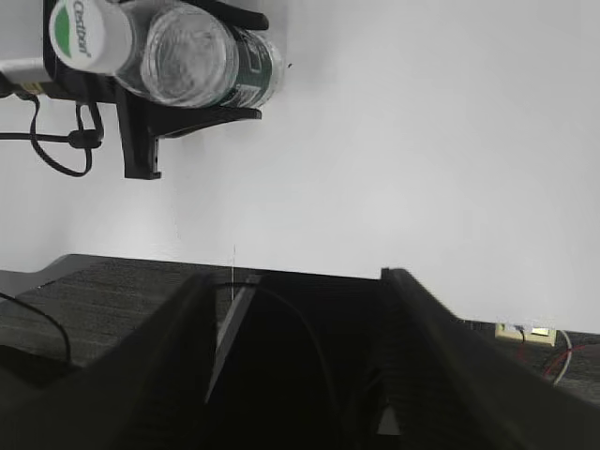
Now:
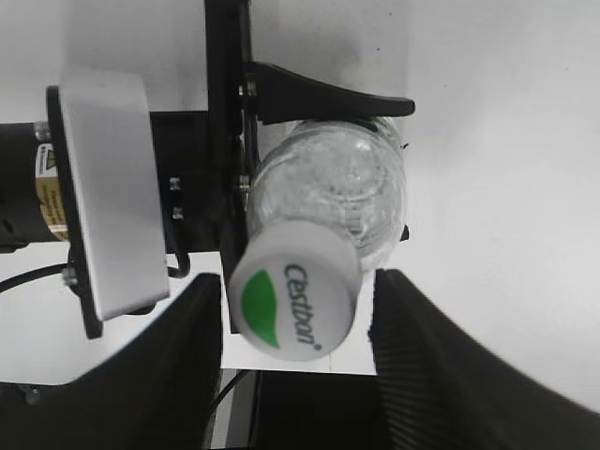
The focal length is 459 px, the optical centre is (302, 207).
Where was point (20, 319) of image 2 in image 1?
[15, 208]
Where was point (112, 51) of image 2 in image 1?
out of view
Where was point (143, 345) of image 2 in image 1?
on the gripper
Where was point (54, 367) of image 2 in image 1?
[33, 254]
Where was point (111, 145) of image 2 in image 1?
out of view
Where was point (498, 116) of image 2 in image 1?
[354, 35]
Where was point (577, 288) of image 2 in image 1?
[422, 182]
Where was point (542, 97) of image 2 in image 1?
[383, 19]
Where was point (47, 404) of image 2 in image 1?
on the gripper
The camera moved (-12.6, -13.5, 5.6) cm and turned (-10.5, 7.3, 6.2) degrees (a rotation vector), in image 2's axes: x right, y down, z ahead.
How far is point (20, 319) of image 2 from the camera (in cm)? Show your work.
Same point in image 1: (15, 208)
Lens distortion: small
With the camera's turn undone = (15, 208) rotated by (10.5, -7.3, -6.2) degrees = (-80, 157)
Parallax in y = 157 - 319 = -162 px
Pixels from centre = 157 - 207 = -50 px
Depth = (focal length * move down - pixels from centre * move ahead) / parallax = (459 * (-13.5) - (-50) * 5.6) / (-162) = (-6196.5 - (-280)) / (-162) = -5916.5 / (-162) = 36.5 cm
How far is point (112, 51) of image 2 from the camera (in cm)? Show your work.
Same point in image 1: out of view, so can't triangulate
Depth ~ 27.5 cm
